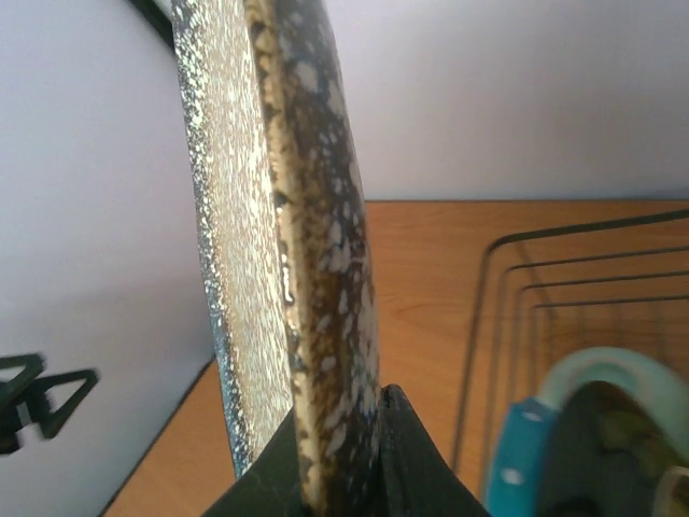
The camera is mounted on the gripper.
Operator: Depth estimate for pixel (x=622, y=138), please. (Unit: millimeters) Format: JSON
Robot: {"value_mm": 440}
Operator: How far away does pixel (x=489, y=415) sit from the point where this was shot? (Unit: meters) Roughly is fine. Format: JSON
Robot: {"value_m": 0.42}
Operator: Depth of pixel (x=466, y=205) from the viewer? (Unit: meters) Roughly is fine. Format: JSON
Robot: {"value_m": 0.63}
